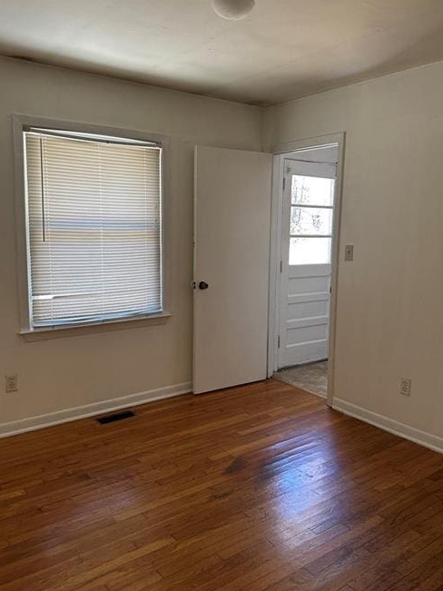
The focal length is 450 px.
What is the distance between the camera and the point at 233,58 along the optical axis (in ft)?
9.13

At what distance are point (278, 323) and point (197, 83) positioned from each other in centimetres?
228

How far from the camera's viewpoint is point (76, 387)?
3.40 metres

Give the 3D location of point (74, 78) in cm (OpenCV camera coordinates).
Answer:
(-102, -151, 310)

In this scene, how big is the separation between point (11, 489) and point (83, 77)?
2666mm

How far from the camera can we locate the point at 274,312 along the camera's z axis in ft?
14.1

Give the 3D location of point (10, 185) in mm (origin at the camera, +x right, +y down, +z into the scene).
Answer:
(-1375, -718, 2938)

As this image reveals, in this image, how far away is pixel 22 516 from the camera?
2.29 metres

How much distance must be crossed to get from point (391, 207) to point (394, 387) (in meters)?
1.26

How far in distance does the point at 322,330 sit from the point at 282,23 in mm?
3248

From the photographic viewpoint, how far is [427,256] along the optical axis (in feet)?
9.54

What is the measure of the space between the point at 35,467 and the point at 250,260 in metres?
2.29

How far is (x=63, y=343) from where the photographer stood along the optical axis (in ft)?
10.8

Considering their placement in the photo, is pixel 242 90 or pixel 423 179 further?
pixel 242 90

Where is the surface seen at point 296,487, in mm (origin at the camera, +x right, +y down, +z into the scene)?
(420, 1070, 2546)

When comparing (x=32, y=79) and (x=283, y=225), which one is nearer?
(x=32, y=79)

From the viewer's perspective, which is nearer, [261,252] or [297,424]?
[297,424]

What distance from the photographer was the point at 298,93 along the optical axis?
355 centimetres

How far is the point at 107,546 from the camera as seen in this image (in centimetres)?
208

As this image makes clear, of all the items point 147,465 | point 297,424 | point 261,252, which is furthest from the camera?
point 261,252

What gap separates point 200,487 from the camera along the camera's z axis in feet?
8.29

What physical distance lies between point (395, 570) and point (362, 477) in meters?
0.71

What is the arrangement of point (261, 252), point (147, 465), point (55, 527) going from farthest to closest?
1. point (261, 252)
2. point (147, 465)
3. point (55, 527)
